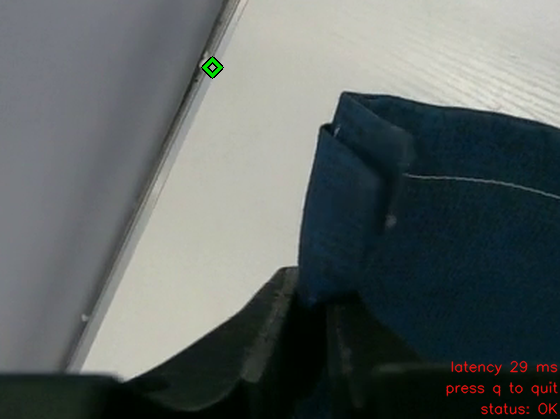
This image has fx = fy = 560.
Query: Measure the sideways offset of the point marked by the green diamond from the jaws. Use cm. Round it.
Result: 6 cm to the left
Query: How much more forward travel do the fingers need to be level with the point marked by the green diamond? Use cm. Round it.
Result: 17 cm
